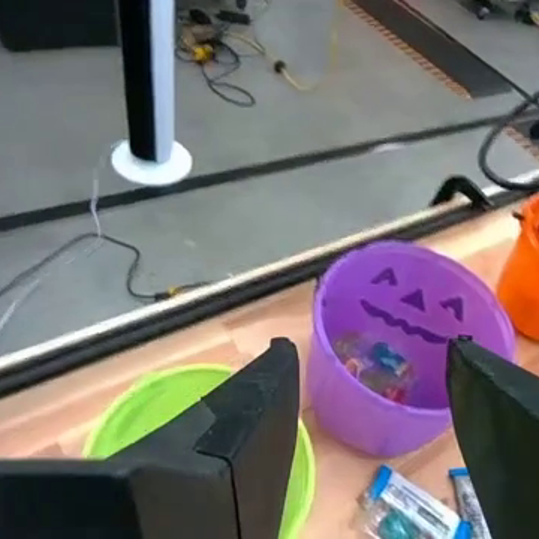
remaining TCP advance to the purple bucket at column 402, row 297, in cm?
37.3 centimetres
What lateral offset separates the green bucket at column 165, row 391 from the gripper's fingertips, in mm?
left 132 millimetres
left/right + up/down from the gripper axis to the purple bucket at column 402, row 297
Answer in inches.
right 2.5 inches, down 5.5 inches
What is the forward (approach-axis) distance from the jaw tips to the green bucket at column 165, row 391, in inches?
8.2 inches
